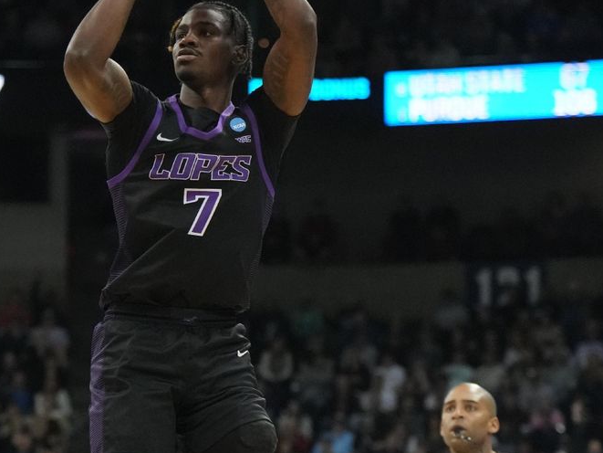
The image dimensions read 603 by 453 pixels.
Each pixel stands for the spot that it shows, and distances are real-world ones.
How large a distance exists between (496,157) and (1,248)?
8.03m

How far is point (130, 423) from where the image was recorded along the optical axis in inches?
255

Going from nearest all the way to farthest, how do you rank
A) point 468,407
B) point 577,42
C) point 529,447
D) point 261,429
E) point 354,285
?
point 261,429 < point 468,407 < point 529,447 < point 577,42 < point 354,285

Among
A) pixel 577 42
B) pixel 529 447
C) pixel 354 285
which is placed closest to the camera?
pixel 529 447

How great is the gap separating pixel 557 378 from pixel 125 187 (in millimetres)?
22026

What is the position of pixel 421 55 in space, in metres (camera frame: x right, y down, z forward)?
(1.49, -2.12, 30.63)

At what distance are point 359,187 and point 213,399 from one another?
32624 mm

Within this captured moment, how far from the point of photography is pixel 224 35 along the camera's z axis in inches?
280

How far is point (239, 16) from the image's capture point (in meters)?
7.31

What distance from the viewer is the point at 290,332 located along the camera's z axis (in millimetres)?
32866

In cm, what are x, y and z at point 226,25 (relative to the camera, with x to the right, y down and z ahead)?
(-22, -58, 714)

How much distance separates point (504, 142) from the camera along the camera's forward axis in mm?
38925

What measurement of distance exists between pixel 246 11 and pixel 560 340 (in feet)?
18.4

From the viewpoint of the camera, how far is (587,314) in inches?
1249

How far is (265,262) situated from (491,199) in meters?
4.13

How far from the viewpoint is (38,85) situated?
97.2 feet

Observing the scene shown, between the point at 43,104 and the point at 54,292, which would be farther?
the point at 54,292

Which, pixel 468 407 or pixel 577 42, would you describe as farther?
pixel 577 42

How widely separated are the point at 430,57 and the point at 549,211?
6.02 metres

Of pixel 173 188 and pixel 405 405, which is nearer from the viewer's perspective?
pixel 173 188

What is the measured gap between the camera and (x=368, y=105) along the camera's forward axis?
29575 mm

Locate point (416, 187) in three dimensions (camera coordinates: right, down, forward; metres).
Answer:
(1.82, -0.61, 38.95)

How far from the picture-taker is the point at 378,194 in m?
39.1
